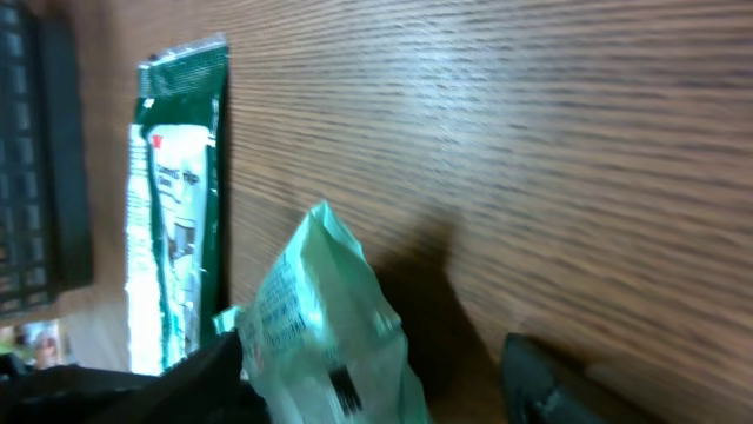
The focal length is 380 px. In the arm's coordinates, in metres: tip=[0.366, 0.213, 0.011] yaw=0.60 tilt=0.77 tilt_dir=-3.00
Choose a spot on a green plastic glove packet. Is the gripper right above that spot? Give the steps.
Green plastic glove packet: pixel (322, 336)
Spot straight below the gripper: (371, 351)
Offset right in the picture: about -0.009 m
Offset up in the picture: about 0.004 m
Picture right, in the arm's axes = (cos(yaw), sin(yaw)) = (cos(0.60), sin(0.60)) = (0.825, 0.565)
Picture up, in the arm's axes = (-sin(yaw), cos(yaw)) = (-0.565, 0.825)
Move = offset right * picture right + offset up * picture up = -0.009 * (0.825, 0.565) + 0.004 * (-0.565, 0.825) = (-0.010, -0.002) m
New position = tip + move = (0.366, 0.213) + (-0.010, -0.002) = (0.356, 0.211) m
Distance to move = sqrt((-0.010)^2 + (-0.002)^2) = 0.010 m
Lined up (within 0.02 m)? 0.010 < 0.02, so yes
